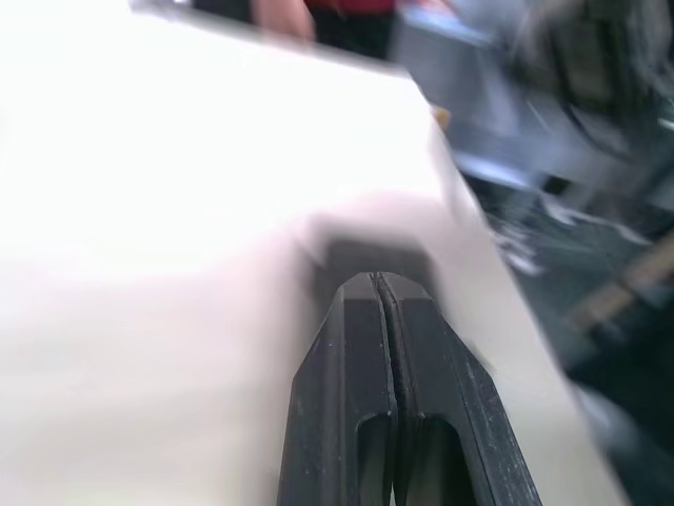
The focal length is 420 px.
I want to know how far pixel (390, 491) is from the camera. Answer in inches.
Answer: Somewhere near 2.5in.
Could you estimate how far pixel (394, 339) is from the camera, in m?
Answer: 0.069m.
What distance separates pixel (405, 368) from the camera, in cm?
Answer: Looks like 6.4cm.
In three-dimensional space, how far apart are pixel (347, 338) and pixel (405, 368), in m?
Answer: I get 0.011m.
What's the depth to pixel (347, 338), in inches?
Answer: I'd say 2.7in.
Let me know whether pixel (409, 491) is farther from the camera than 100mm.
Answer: no
